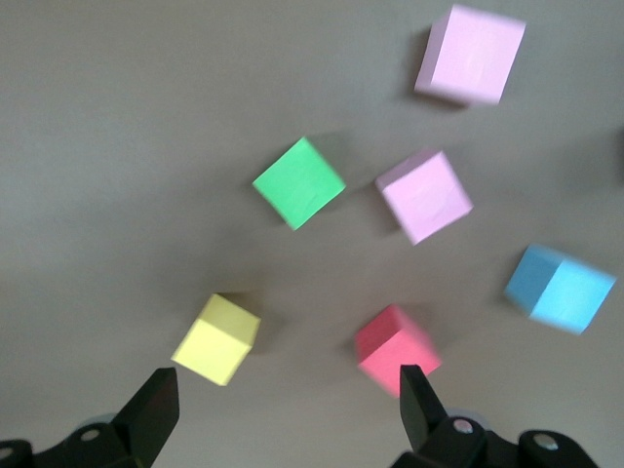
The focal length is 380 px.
How far does the light blue cube @ x=560, y=289 sit from pixel x=560, y=210? Use mm. Answer in JSON.
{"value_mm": 92}
How far does pixel x=129, y=302 sit from pixel x=34, y=398? Use mm. Answer in JSON.
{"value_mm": 199}
How far does pixel x=69, y=64 sit from pixel x=530, y=144? Use mm. Answer in JSON.
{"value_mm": 478}
How far does pixel x=190, y=253 sit from pixel x=579, y=246? Use mm. Answer in JSON.
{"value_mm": 437}
Camera-wise, pixel x=34, y=398 or the light blue cube @ x=560, y=289, which is closer? Answer in JSON.
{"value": "light blue cube @ x=560, y=289"}
From the camera, how far is pixel x=69, y=64? Use mm. Answer in JSON.
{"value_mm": 376}
Depth estimate for pixel x=129, y=302, please. Use mm. Answer in JSON.
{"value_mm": 444}
